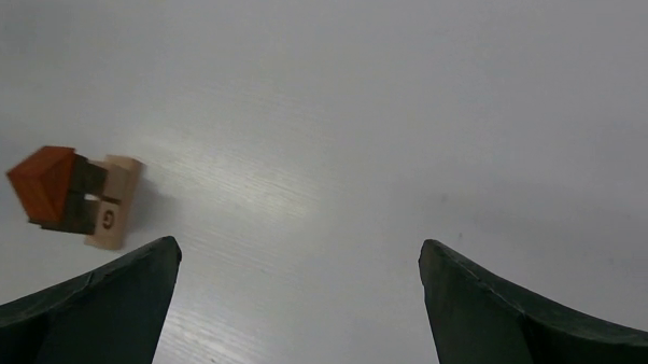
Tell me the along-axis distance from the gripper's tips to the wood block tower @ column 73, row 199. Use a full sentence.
To be level with the wood block tower @ column 73, row 199, the gripper must still advance 0.132m.
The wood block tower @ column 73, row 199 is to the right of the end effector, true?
nope
